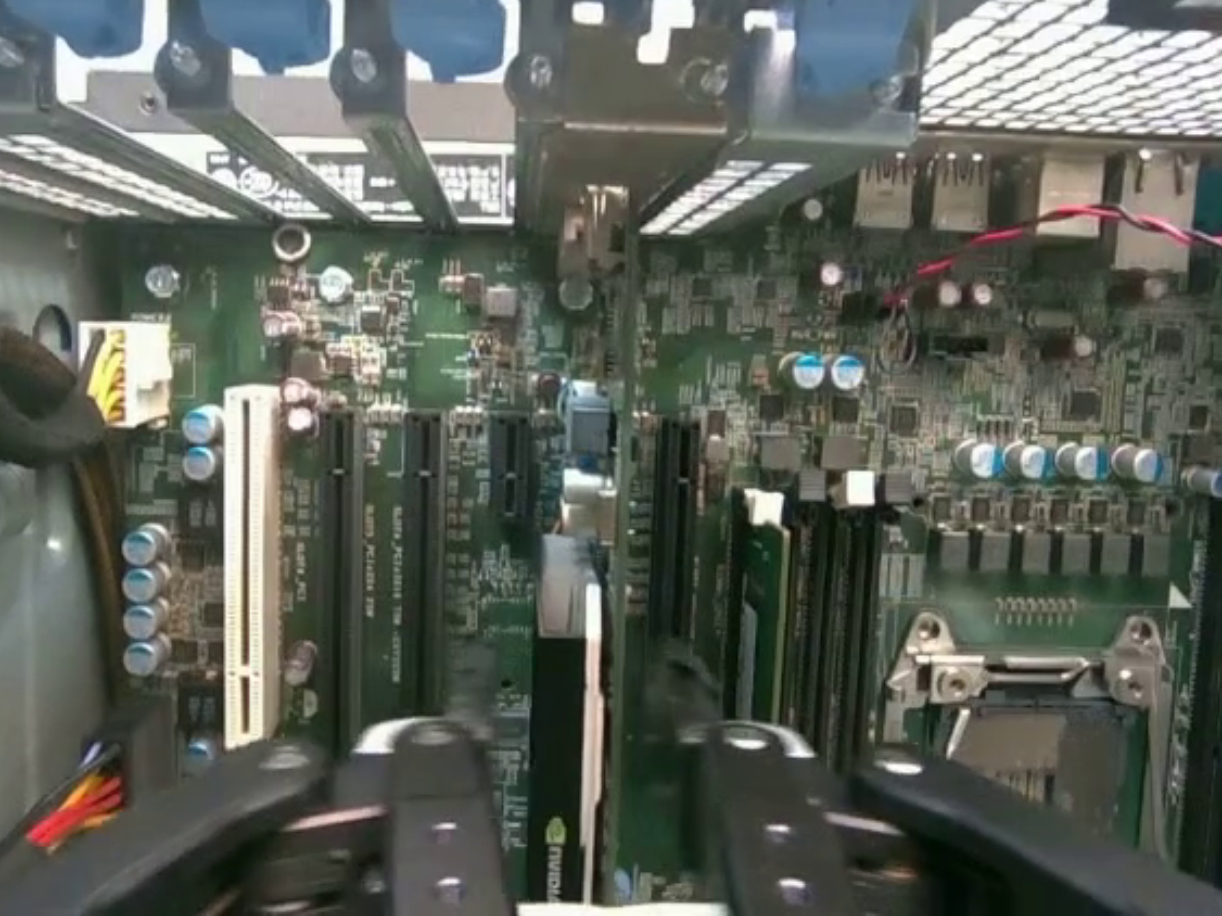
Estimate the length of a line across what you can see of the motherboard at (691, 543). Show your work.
Real size ≈ 27.2 cm
Edge pixels: (127, 583), (1207, 507)
Size in pixels = √((1207 − 127)² + (583 − 507)²) = 1083 px
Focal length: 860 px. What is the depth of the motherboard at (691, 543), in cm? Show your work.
Distance from the camera = focal length × real size / size in pixels = 860 × 27.2 / 1083 = 21.6 cm
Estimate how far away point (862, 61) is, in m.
0.091
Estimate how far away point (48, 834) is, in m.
0.170
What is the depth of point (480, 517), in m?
0.213
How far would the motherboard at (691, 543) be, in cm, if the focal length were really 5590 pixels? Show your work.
Distance from the camera = focal length × real size / size in pixels = 5590 × 27.2 / 1083 = 140.4 cm
